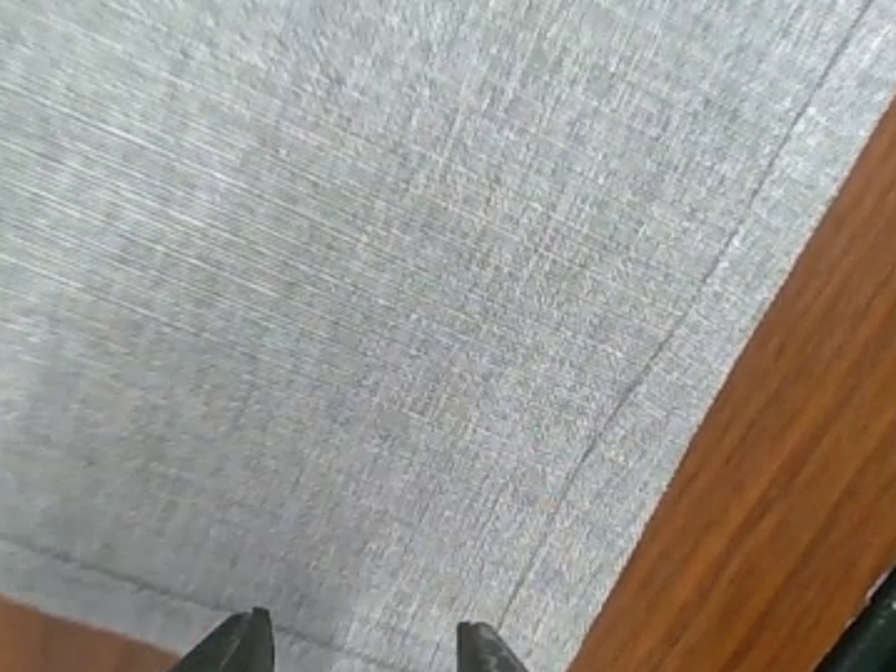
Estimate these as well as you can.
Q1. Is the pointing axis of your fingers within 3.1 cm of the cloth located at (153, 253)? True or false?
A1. False.

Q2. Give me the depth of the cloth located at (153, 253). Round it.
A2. 16 cm.

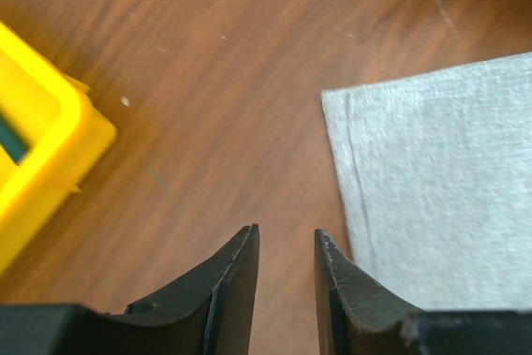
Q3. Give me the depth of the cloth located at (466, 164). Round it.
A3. 25 cm.

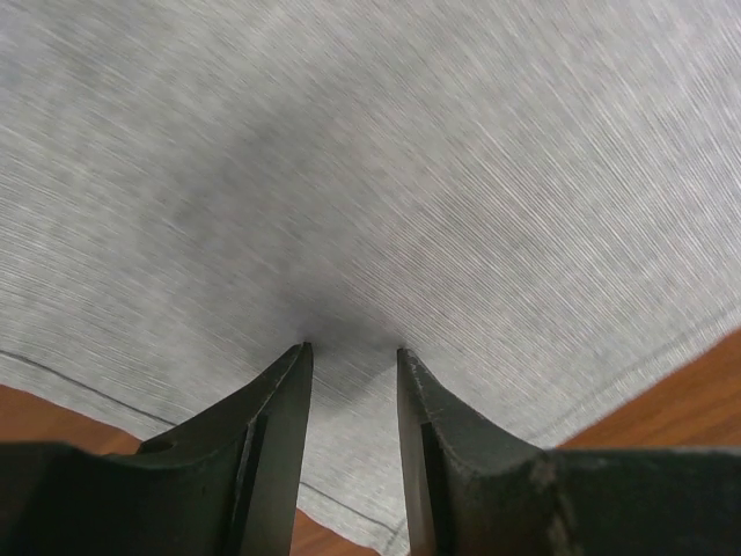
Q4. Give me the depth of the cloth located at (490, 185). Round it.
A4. 13 cm.

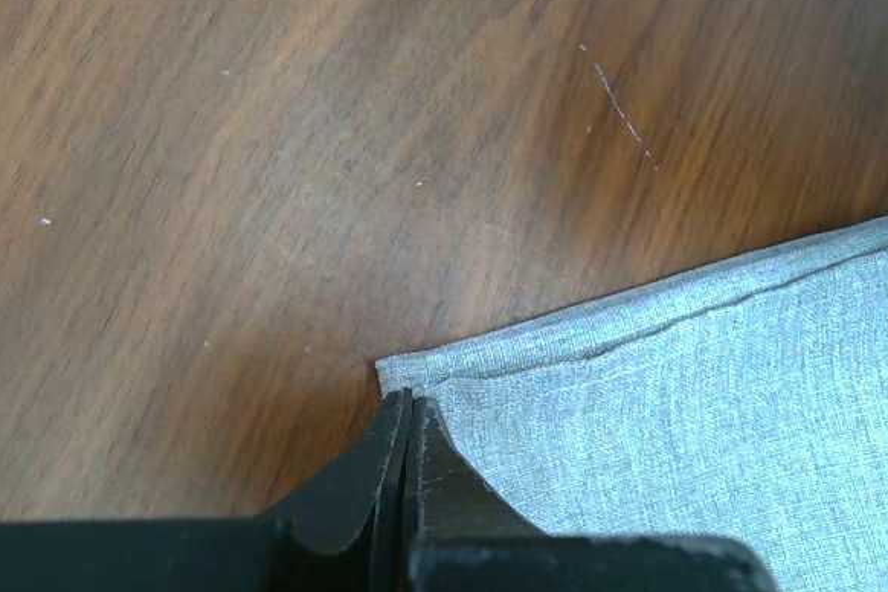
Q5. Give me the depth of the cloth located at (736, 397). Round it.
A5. 18 cm.

